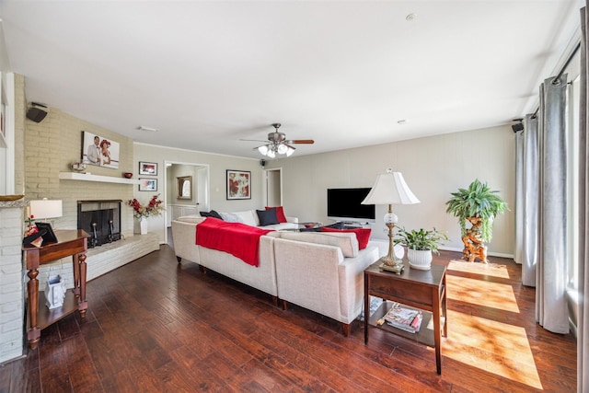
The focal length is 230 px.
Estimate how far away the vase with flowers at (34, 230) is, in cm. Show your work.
Edge pixels: (31, 214), (26, 246)
Real size: about 26.3 cm
Size in the image = sqrt((31 - 26)^2 + (246 - 214)^2) = 32 px
Depth = focal length * real size / size in the image = 230 * 26.3 / 32 = 189.0 cm
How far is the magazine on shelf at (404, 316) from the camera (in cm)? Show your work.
Edge pixels: (383, 316), (420, 328)
Real size: about 32.6 cm
Size in the image = sqrt((420 - 383)^2 + (328 - 316)^2) = 39 px
Depth = focal length * real size / size in the image = 230 * 32.6 / 39 = 192.3 cm
